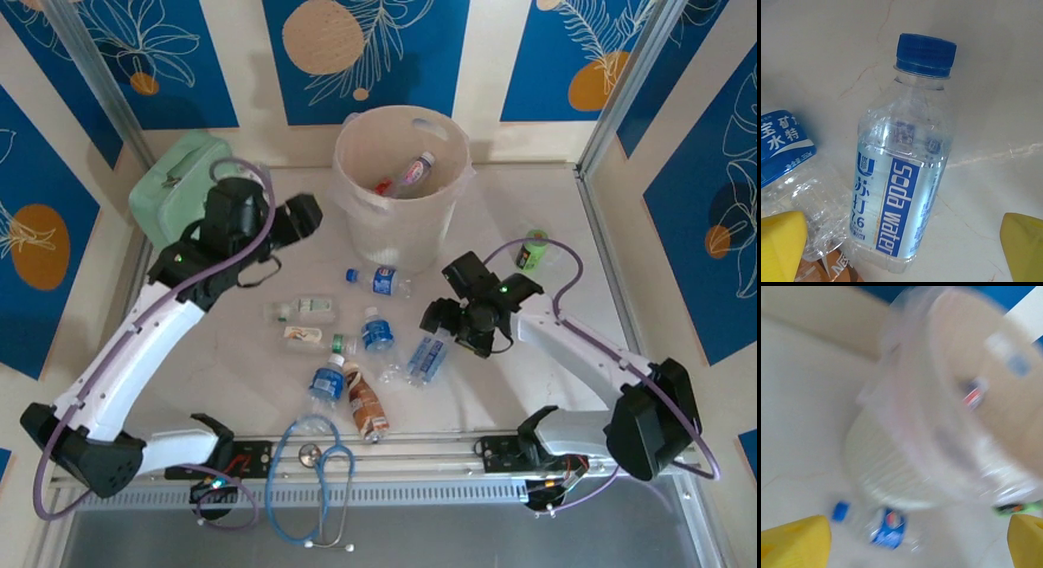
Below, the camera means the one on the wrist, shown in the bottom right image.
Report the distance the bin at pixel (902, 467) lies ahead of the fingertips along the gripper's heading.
Estimated 18.3cm.

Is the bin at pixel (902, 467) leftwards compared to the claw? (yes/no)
yes

